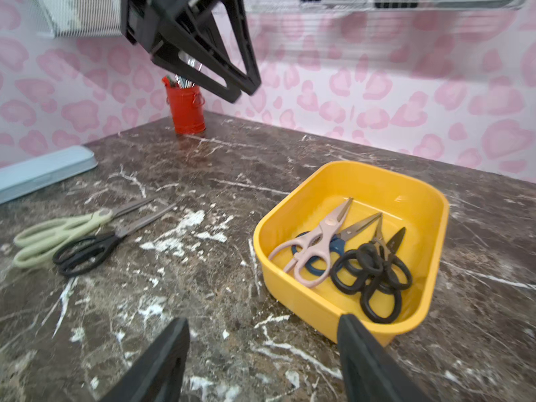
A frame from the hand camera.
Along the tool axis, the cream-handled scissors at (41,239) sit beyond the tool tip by 19.8 centimeters.
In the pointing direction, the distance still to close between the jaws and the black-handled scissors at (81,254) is 17.0 centimeters.
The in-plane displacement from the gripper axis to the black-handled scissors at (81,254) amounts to 23.4 centimeters to the left and 10.2 centimeters down.
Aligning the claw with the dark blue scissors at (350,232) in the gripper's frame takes 12.7 centimeters to the right and 9.2 centimeters down.
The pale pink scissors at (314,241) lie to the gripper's right.
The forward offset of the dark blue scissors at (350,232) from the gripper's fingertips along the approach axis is 20.8 centimeters.
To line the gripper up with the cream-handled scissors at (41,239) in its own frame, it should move 31.2 centimeters to the left and 10.0 centimeters down.
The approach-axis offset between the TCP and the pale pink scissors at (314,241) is 18.2 centimeters.
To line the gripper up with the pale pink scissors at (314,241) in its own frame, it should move 7.0 centimeters to the right and 9.0 centimeters down.
